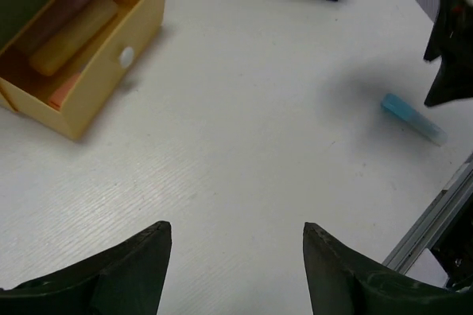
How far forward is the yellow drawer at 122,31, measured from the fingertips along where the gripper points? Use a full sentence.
In the pointing direction, the distance still to close between the jaws and the yellow drawer at 122,31 is 21.8 centimetres.
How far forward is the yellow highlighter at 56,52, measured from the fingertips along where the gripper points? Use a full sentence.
In the pointing direction, the distance still to close between the jaws and the yellow highlighter at 56,52 is 22.0 centimetres.
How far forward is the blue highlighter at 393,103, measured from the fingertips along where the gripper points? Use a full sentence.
In the pointing direction, the distance still to close between the jaws and the blue highlighter at 393,103 is 30.4 centimetres.
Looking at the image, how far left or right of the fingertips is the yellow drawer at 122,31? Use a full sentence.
I need to move sideways to line up with the yellow drawer at 122,31, and the move is 11.2 centimetres left.
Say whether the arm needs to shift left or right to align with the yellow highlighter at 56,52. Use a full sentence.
The side of the gripper that the yellow highlighter at 56,52 is on is the left.
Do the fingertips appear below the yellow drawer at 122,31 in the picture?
Yes.
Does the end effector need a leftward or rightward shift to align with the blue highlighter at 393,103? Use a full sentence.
The side of the gripper that the blue highlighter at 393,103 is on is the right.
